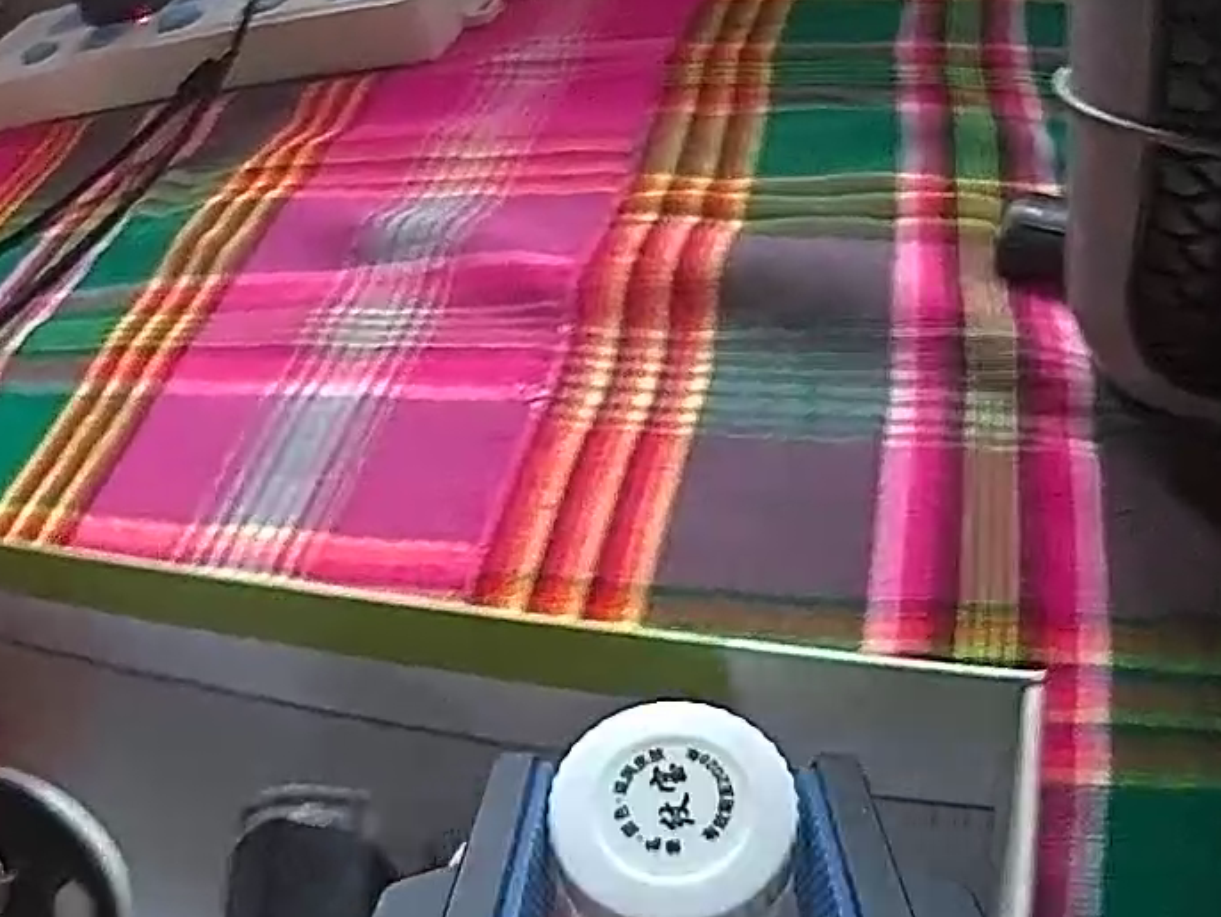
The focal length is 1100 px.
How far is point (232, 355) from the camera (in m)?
0.25
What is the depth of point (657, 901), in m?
0.10
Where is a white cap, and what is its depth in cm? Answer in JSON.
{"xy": [675, 809], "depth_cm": 11.0}
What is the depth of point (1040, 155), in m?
0.25
